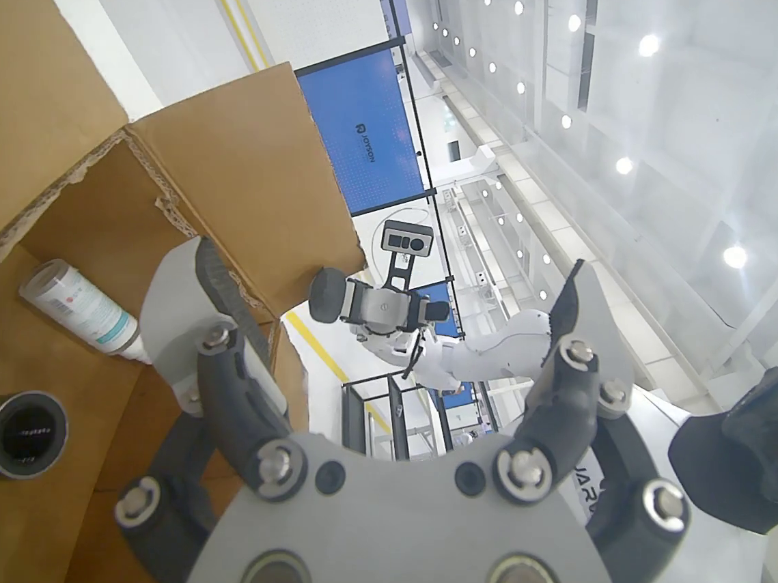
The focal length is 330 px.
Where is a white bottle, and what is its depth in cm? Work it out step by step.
Position in the image: (80, 308)
Opposite edges: (76, 336), (106, 295)
Apparent span = √((106 - 76)² + (336 - 295)²) = 51 px
Physical span ≈ 4.1 cm
Depth = focal length · physical span / apparent span = 330 · 4.1 / 51 = 26.5 cm
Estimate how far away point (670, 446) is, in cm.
35.8
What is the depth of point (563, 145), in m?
5.553
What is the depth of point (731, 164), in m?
3.324
